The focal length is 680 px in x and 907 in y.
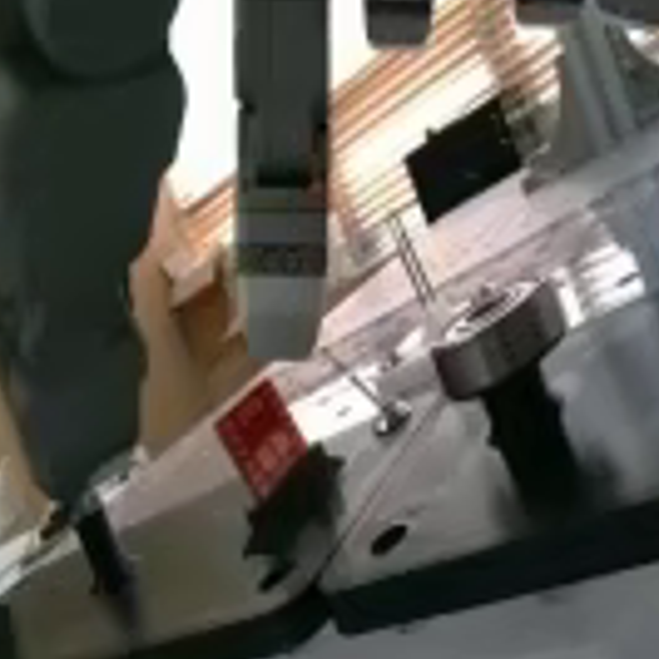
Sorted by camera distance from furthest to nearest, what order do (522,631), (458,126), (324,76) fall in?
(458,126) > (324,76) > (522,631)

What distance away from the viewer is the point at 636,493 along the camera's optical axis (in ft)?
0.269

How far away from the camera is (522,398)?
0.380ft

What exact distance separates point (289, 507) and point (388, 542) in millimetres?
38

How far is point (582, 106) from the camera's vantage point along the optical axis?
463 millimetres

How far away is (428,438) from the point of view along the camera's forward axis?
0.143 metres

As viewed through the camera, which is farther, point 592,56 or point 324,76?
point 592,56

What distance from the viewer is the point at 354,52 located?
9.371ft

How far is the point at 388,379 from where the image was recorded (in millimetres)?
217

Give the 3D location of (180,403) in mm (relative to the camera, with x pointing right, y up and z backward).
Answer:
(-737, -276, -3477)

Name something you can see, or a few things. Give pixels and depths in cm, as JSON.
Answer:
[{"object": "small red board", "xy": [265, 443], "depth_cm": 15.6}, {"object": "round metal knob", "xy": [502, 339], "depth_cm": 11.1}]

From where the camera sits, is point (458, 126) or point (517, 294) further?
point (458, 126)

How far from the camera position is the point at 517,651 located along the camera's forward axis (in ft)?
0.274

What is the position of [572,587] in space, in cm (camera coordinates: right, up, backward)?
(3.1, -2.5, -8.7)

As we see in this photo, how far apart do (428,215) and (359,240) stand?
1.564 ft

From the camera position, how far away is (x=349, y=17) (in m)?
2.832

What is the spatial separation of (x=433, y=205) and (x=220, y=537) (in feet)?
8.352

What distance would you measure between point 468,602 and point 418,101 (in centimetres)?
275.6
